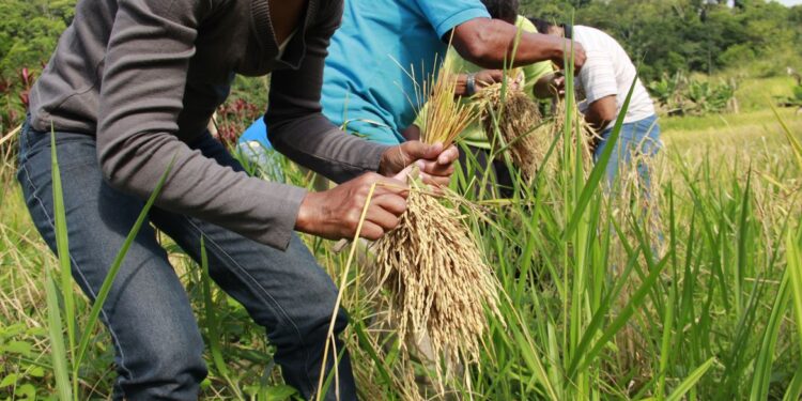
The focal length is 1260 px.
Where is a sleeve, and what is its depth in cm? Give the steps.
Pixel: (598, 76)
Opposite edges: (597, 50), (599, 98)
Span in pixels = √((599 - 597)² + (98 - 50)²) = 48 px
True span ≈ 16.4 cm
Depth = focal length · true span / span in pixels = 1260 · 16.4 / 48 = 430.5 cm
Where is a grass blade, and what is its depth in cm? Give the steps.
Pixel: (63, 245)
Opposite edges: (50, 129), (74, 356)
Span in pixels = √((74 - 50)² + (356 - 129)²) = 228 px
True span ≈ 33.4 cm
Depth = focal length · true span / span in pixels = 1260 · 33.4 / 228 = 184.6 cm
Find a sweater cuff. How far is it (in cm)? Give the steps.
Pixel: (280, 216)
Opposite edges: (272, 246), (290, 185)
Span in pixels = √((290 - 272)² + (246 - 185)²) = 64 px
True span ≈ 10.5 cm
Depth = focal length · true span / span in pixels = 1260 · 10.5 / 64 = 206.7 cm
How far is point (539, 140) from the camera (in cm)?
334.8
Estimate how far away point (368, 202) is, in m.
1.960
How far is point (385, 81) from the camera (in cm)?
319.4
